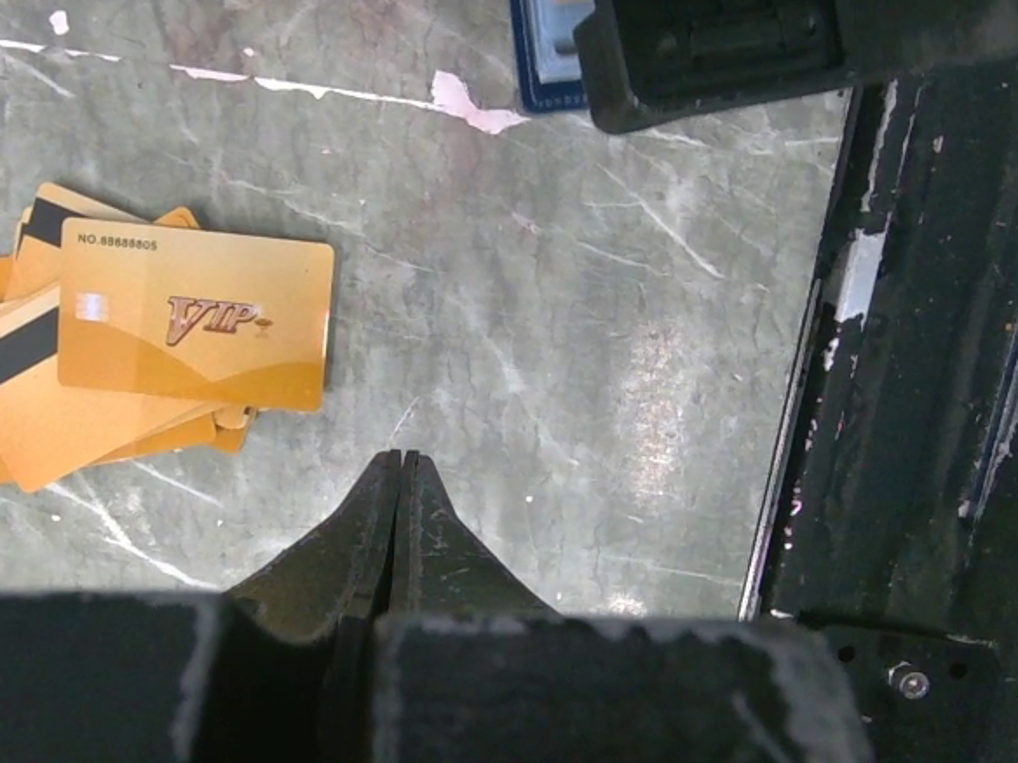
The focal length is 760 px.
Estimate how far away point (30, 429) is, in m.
0.244
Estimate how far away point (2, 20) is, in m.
0.238
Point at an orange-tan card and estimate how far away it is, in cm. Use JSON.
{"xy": [196, 310], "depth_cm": 23.8}
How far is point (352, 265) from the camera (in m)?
0.249
